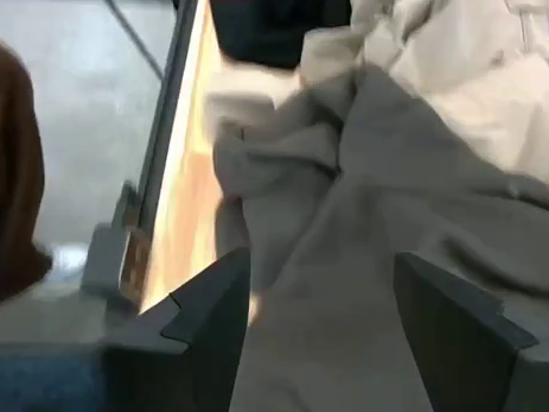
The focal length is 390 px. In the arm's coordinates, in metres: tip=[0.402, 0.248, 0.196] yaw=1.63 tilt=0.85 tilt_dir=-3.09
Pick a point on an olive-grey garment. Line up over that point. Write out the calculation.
Olive-grey garment: pixel (364, 234)
Where the gripper would land: (304, 336)
Gap right in the image ≈ 0.039 m
Gap up in the image ≈ 0.060 m
Image right, in the arm's axes = (cos(yaw), sin(yaw)) = (cos(1.63), sin(1.63)) = (-0.059, 0.998)
Image up, in the arm's axes = (-sin(yaw), cos(yaw)) = (-0.998, -0.059)
Move = gap right × image right + gap up × image up = 0.039 × (-0.059, 0.998) + 0.060 × (-0.998, -0.059) = (-0.062, 0.035) m
Target = tip + move = (0.402, 0.248) + (-0.062, 0.035) = (0.340, 0.283) m
Distance to move = √((-0.062)² + 0.035²) = 0.071 m
Lined up to begin with (within 0.02 m)? 0.071 ≥ 0.02, so no
